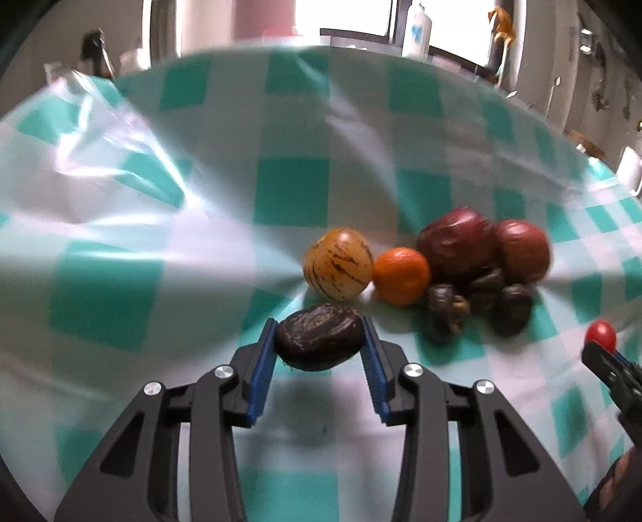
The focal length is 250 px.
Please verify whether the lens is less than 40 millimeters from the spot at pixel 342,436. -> no
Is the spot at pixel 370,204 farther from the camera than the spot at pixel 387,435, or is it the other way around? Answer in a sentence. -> The spot at pixel 370,204 sits farther back.
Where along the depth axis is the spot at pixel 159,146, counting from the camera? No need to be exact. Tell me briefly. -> Roughly 158 millimeters.
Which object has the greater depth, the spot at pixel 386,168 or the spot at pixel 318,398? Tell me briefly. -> The spot at pixel 386,168, by depth.
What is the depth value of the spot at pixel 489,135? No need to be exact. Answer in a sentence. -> The camera is 193 millimeters from the spot at pixel 489,135.
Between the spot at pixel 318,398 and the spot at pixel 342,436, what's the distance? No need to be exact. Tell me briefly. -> Approximately 25 millimeters.
